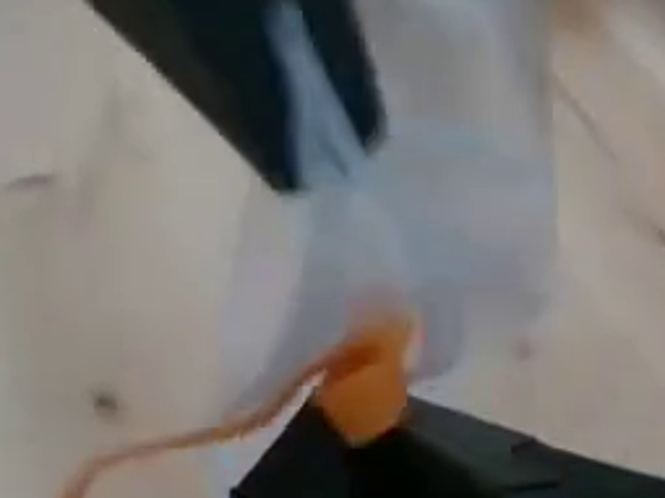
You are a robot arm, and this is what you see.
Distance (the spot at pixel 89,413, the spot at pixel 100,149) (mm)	110
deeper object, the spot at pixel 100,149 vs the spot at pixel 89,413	spot at pixel 100,149
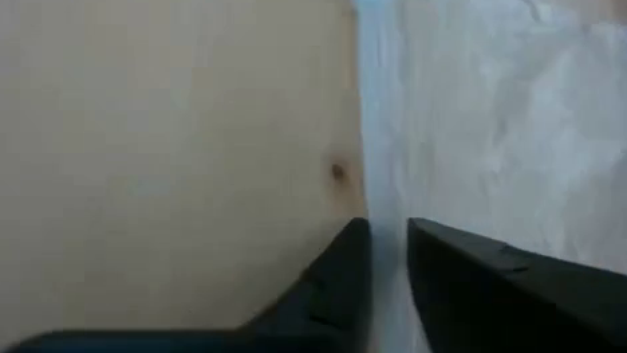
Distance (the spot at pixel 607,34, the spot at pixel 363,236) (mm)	129
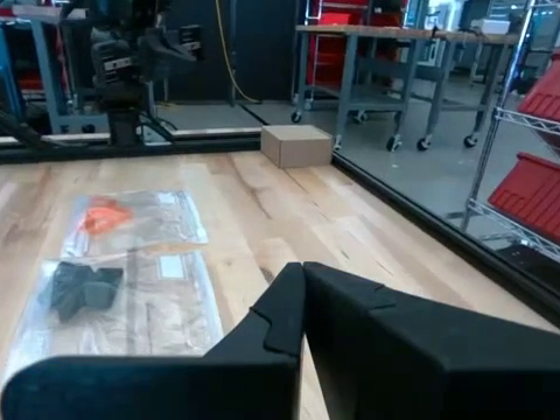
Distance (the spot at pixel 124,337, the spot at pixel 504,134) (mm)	4404
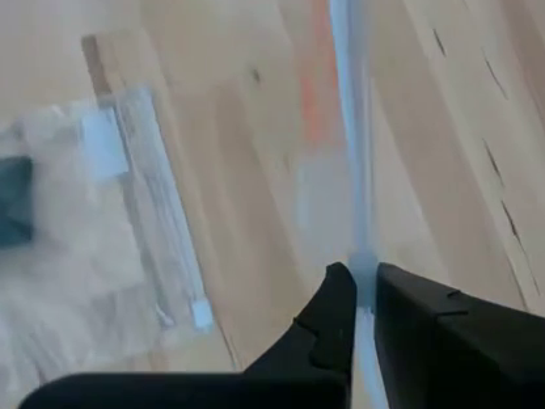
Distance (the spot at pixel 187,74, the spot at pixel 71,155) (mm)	88
